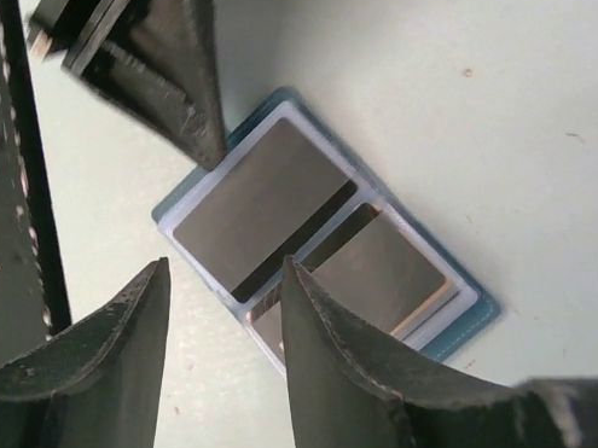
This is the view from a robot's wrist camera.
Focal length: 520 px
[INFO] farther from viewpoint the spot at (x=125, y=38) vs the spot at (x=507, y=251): The spot at (x=507, y=251)
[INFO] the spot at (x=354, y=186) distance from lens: 0.27 m
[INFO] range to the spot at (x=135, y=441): 0.09 m
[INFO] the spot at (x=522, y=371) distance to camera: 0.26 m
